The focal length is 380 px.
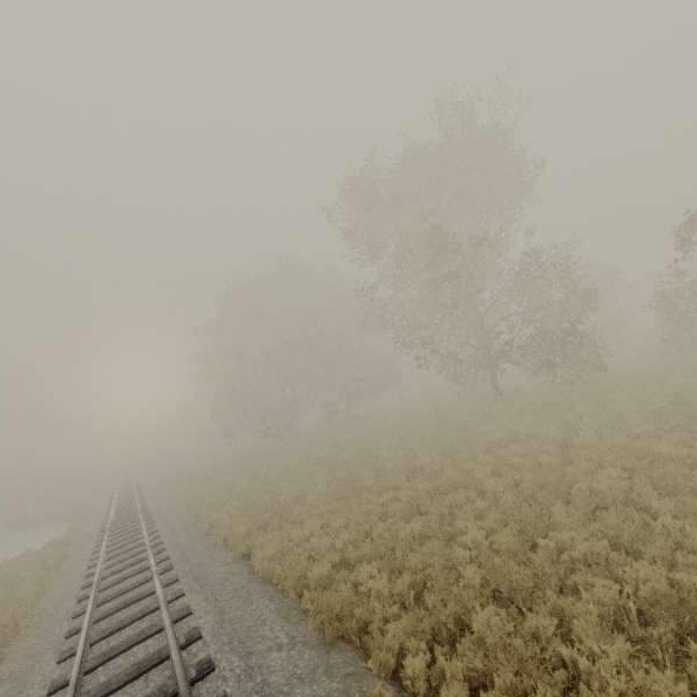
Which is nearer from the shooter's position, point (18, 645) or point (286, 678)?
point (286, 678)

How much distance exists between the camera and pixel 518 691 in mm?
4600

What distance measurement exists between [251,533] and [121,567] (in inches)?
171

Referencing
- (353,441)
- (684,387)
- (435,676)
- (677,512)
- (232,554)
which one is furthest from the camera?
(353,441)

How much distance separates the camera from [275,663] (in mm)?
5917

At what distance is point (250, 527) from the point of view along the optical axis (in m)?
13.5

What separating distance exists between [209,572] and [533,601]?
835 cm

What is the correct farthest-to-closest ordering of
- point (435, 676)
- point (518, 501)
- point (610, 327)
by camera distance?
point (610, 327) → point (518, 501) → point (435, 676)

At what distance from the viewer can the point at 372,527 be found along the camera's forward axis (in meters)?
10.8

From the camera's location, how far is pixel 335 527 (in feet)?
37.1

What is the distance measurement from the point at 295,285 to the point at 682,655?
3339 centimetres

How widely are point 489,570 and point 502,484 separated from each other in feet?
13.7

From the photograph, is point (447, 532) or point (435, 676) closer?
point (435, 676)

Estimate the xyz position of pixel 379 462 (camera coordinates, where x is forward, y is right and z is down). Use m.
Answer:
(16.92, 1.38, 5.14)

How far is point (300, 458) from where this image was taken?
25.8 meters

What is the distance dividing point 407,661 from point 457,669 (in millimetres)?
687

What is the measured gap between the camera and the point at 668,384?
49.2ft

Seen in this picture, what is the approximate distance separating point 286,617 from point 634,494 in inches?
295

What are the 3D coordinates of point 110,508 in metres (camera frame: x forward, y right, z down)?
(27.43, -17.43, 11.73)

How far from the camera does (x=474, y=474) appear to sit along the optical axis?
1199 centimetres

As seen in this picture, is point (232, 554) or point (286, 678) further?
point (232, 554)
